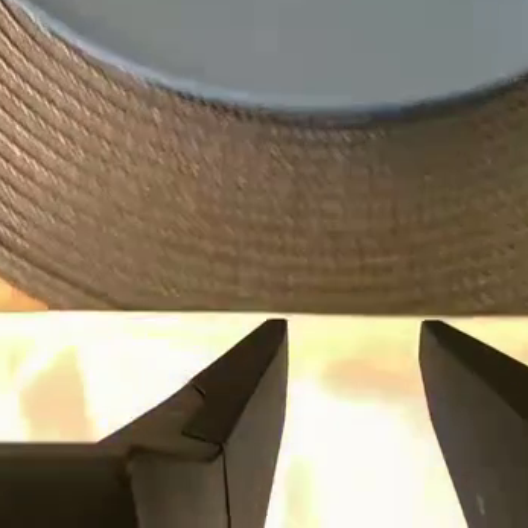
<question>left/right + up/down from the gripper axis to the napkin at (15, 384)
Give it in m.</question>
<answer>Shift 0.095 m left and 0.028 m down.</answer>
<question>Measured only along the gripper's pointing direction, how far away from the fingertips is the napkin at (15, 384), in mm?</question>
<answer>Around 25 mm to go.</answer>
